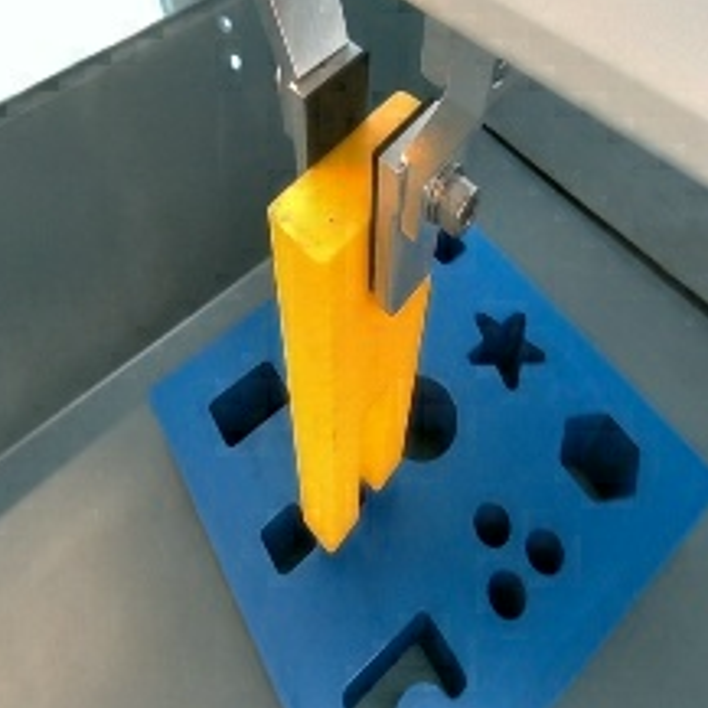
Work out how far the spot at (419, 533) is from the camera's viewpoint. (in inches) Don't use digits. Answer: Ten inches.
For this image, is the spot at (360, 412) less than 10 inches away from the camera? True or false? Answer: True.
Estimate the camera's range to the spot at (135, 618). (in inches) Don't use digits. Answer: Eleven inches.
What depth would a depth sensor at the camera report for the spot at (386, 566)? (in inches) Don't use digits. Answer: Ten inches.
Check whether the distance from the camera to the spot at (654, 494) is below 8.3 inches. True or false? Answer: False.
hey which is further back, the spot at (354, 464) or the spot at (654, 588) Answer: The spot at (654, 588).
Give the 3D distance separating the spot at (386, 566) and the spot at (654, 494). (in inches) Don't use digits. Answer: Six inches.
